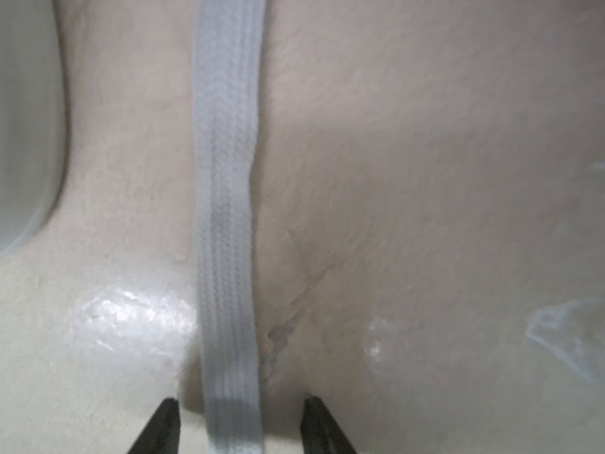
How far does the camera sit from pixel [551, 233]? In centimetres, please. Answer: about 9.1 cm
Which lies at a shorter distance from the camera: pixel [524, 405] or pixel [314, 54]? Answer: pixel [314, 54]
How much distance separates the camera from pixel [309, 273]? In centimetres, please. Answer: about 8.9 cm
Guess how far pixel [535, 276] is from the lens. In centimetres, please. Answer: about 9.3 cm
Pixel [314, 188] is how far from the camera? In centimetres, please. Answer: about 8.5 cm
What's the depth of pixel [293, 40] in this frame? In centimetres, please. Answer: about 7.7 cm
